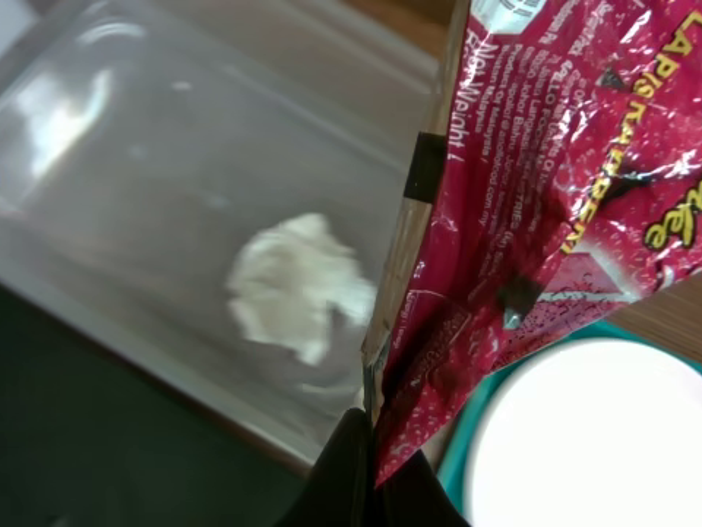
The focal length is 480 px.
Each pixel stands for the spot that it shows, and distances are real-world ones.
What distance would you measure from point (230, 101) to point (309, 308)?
0.510 feet

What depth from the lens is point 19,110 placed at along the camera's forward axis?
1.048 ft

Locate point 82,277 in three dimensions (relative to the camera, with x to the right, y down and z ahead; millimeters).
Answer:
(-164, 9, 298)

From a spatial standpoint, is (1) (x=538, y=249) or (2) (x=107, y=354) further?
(2) (x=107, y=354)

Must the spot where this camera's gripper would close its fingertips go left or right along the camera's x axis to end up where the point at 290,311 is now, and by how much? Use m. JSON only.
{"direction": "left", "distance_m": 0.041}

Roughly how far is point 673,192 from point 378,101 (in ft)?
0.97

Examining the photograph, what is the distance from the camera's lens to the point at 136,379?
285mm

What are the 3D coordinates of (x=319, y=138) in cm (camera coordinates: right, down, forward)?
(-2.1, -8.7, 33.3)

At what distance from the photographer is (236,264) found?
1.006ft

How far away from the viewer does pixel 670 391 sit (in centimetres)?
29.6

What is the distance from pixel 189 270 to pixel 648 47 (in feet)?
0.92

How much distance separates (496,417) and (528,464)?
36 mm

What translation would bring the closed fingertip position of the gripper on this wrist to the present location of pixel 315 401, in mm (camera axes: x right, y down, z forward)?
(-25, 50, 194)

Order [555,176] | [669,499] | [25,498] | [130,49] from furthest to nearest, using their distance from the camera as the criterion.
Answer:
[130,49]
[669,499]
[25,498]
[555,176]

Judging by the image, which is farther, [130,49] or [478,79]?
[130,49]

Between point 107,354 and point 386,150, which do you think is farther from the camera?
point 386,150

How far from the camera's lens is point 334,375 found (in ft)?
0.96

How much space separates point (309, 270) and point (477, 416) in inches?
5.47

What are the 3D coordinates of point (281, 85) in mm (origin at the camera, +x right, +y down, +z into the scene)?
(-49, -126, 341)

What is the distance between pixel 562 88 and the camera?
6.7 cm

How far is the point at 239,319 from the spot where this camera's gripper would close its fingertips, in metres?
0.22

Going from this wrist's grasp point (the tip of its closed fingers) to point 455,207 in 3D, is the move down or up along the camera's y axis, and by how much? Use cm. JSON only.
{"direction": "up", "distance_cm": 4.3}

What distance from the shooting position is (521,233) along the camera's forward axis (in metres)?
0.07

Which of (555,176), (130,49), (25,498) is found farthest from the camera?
(130,49)

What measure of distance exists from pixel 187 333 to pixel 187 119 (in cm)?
14.5

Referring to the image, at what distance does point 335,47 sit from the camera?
1.152ft

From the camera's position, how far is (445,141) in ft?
0.24
